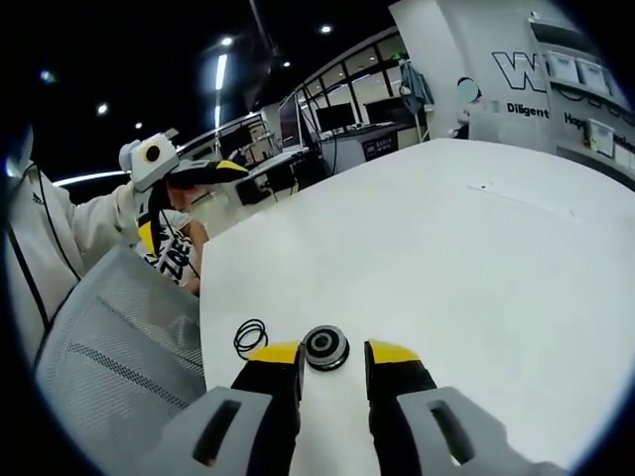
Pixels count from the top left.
Question: What depth would a depth sensor at the camera report for pixel x=400, y=161?
Answer: 0.67 m

Question: What's the depth of pixel x=223, y=96 in this frame?
Answer: 3.33 m

Question: What distance separates pixel x=463, y=106 from the camera?
Answer: 1.46 m

